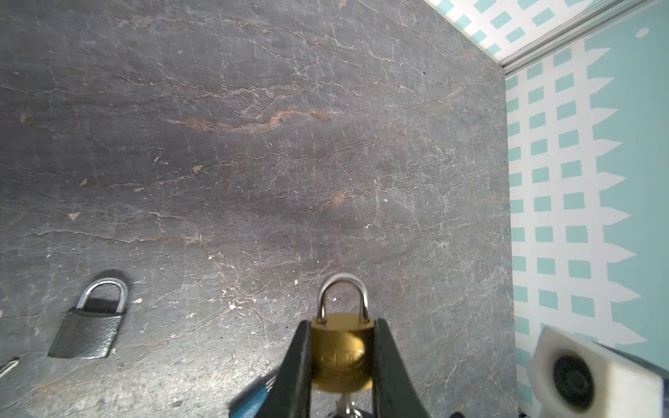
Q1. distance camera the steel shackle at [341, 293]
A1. 28.1 cm.

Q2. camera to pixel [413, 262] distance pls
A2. 34.5 cm.

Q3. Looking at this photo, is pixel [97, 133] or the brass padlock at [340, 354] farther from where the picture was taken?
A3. Pixel [97, 133].

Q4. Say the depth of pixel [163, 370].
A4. 19.2 cm.

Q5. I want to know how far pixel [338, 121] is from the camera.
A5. 30.5 cm.

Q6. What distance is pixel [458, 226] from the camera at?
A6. 40.8 cm.

